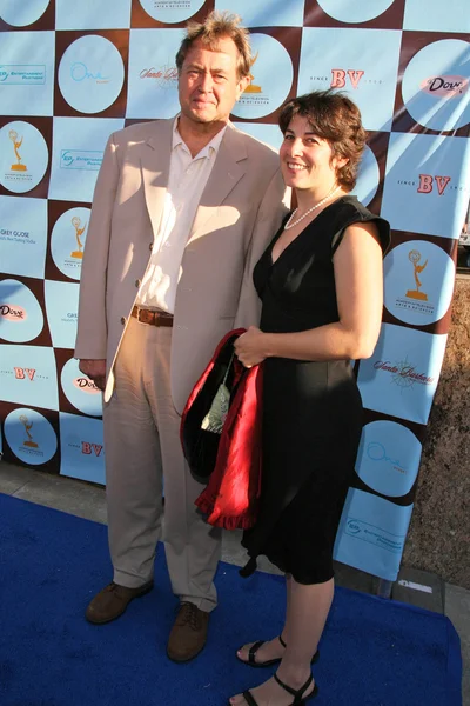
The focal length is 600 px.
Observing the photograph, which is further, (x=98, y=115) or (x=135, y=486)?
(x=98, y=115)

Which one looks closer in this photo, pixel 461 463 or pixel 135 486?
pixel 135 486

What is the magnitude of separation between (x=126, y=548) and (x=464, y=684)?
129 centimetres

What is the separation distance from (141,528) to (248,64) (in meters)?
1.59

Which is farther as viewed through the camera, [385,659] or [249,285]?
[385,659]

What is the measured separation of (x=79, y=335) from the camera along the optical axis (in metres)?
1.99

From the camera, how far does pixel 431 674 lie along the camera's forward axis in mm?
2062

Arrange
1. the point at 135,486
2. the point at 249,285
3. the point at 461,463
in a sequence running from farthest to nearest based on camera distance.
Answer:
the point at 461,463
the point at 135,486
the point at 249,285

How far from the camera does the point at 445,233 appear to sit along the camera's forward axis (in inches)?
83.0

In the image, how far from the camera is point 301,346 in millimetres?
1493

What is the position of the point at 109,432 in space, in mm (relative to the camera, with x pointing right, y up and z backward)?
(-433, -274, -2059)

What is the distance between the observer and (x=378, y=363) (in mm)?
2318

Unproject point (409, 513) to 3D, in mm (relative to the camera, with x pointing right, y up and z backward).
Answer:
(705, -648, -2404)

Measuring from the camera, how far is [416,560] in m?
2.64

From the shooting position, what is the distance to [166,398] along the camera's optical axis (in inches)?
75.5

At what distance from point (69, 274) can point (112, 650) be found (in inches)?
64.0

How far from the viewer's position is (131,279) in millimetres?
1848

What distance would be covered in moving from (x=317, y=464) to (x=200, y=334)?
54 centimetres

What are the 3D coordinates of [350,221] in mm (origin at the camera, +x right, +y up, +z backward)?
(273, 309, -1402)

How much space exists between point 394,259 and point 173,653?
1585 millimetres

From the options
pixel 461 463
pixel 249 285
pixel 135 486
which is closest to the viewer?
pixel 249 285

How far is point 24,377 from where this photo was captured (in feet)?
10.00

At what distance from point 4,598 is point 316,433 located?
4.73 ft
